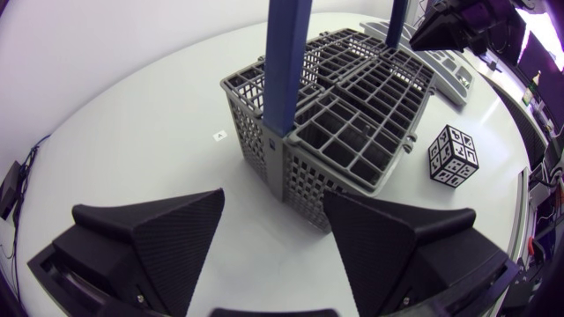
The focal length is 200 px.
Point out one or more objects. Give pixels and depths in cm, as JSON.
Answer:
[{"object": "basket", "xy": [344, 114], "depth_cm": 13.9}]

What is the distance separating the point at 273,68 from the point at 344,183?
0.073 m

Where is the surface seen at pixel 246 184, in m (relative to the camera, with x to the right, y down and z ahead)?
(-0.033, 0.049, 0.234)

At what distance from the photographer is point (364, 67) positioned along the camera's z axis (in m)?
0.175

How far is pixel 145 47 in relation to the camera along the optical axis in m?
0.420

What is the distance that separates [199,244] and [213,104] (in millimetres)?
284

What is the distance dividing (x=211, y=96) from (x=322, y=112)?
0.255 meters

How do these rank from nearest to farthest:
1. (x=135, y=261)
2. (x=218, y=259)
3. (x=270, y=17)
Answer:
(x=135, y=261), (x=270, y=17), (x=218, y=259)

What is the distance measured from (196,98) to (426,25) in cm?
39.9

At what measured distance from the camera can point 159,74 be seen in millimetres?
402

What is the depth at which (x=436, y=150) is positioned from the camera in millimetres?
225

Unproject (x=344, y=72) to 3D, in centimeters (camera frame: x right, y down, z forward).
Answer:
(6.5, -6.6, 17.0)

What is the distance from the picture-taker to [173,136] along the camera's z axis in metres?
0.284

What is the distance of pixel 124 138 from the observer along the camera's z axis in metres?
0.285

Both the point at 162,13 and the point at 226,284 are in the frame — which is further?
the point at 162,13

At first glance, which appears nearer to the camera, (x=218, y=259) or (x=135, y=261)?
(x=135, y=261)

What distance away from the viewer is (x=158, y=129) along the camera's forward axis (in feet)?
0.963

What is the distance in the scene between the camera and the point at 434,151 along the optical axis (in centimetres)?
23.3
